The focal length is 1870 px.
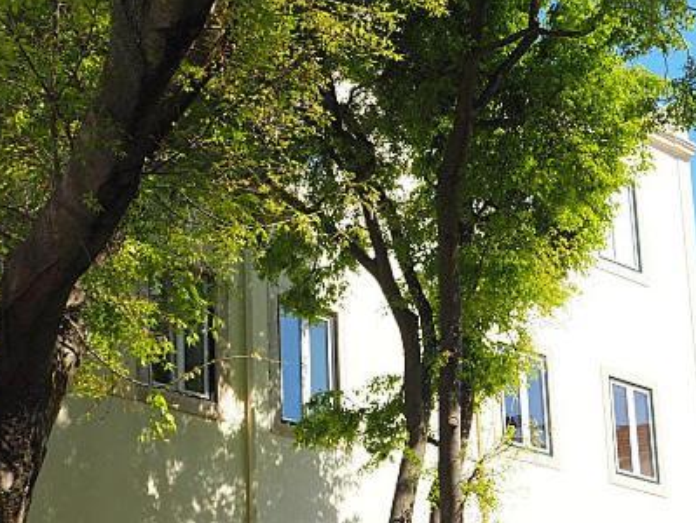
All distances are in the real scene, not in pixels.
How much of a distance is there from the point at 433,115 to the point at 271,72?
3.21 m

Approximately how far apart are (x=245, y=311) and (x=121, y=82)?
9.18 m

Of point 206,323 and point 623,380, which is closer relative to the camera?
point 206,323

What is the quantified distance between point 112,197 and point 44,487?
23.2ft

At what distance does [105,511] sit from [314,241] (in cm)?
455

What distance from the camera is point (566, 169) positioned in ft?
57.2

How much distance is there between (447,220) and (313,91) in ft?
6.10

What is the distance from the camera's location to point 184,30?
472 inches

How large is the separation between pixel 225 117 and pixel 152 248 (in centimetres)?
125

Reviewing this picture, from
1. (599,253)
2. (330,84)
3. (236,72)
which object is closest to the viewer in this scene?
(236,72)

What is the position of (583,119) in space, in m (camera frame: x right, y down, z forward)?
(2.21, -1.34, 17.53)

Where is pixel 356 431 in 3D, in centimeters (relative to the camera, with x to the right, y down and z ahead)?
(8, 163, 1796)

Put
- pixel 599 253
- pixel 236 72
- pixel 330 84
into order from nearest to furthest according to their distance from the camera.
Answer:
pixel 236 72 → pixel 330 84 → pixel 599 253

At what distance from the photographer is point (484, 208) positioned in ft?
57.9

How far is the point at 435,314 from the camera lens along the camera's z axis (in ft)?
56.6

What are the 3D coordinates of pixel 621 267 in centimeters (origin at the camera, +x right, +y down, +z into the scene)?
(393, 8, 2672)

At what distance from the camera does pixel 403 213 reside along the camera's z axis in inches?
713

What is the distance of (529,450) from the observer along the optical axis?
76.7 ft

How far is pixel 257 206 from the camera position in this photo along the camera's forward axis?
15.3 m

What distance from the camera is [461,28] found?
55.7ft

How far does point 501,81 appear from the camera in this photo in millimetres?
17291

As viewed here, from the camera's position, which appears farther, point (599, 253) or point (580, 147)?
point (599, 253)
